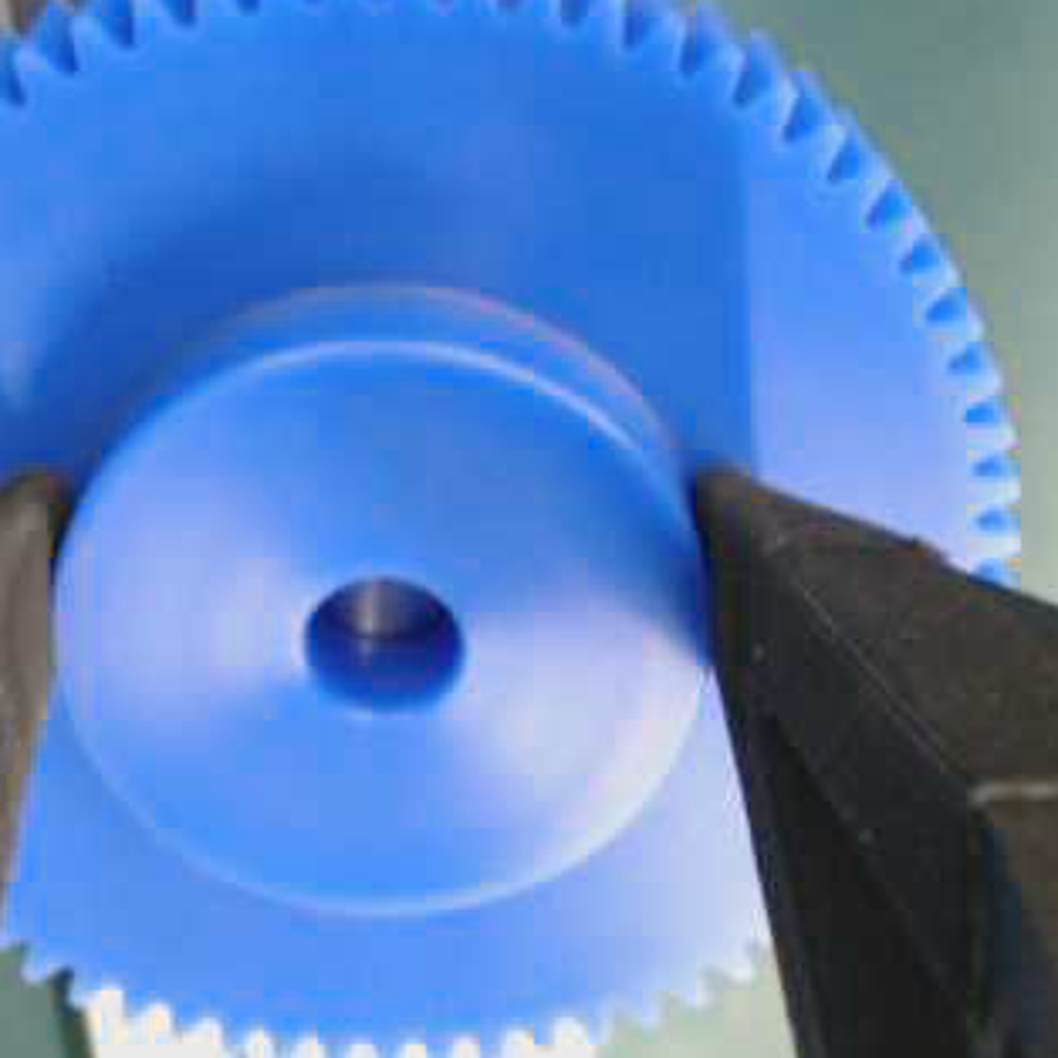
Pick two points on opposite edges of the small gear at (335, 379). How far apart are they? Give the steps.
Physical span: about 9.4 cm
Opposite edges: (86, 6), (726, 965)
Span in pixels = sqrt((726 - 86)^2 + (965 - 6)^2) = 1153 px
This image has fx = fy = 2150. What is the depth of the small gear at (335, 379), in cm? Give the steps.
Distance = focal length * physical span / span in pixels = 2150 * 9.4 / 1153 = 17.5 cm
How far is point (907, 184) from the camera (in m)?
0.25
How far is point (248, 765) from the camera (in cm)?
16.7
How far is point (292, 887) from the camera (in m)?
0.17
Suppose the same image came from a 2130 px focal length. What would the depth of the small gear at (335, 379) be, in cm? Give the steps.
Distance = focal length * physical span / span in pixels = 2130 * 9.4 / 1153 = 17.4 cm
